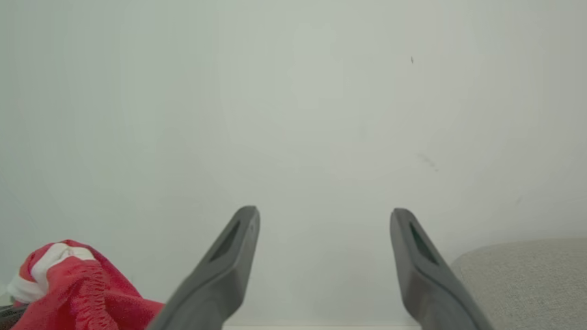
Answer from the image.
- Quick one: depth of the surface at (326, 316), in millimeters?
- 684 mm, roughly.
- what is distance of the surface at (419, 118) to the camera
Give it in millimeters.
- I'd say 534 mm.
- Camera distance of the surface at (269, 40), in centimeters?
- Roughly 55.4 cm from the viewpoint.
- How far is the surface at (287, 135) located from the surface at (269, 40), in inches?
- Somewhere around 6.0 in.
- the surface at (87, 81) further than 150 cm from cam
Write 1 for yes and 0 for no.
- 0
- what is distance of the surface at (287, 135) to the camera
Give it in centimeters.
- I'd estimate 59.0 cm.
